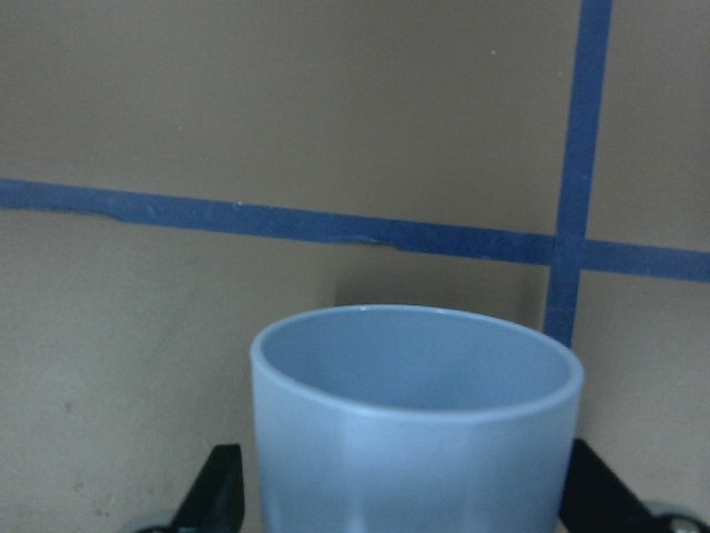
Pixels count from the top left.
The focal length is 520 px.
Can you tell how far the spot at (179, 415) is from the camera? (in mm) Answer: Around 171 mm
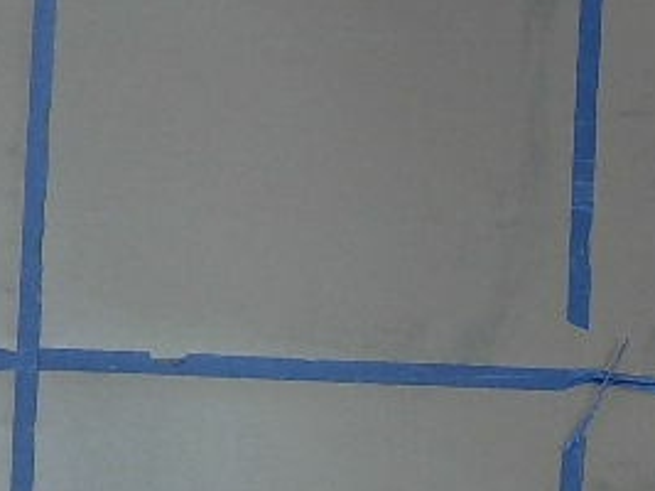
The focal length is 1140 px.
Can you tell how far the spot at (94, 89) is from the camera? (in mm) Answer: Around 526 mm
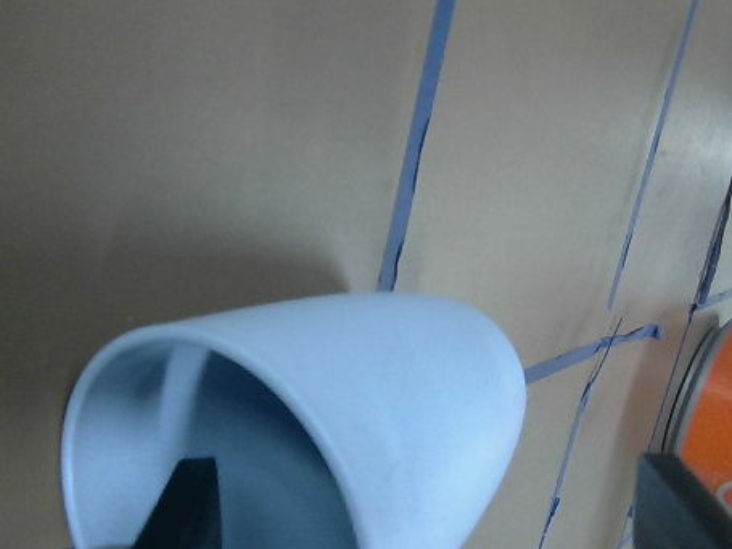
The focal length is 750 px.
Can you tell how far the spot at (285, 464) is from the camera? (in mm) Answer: Around 206 mm
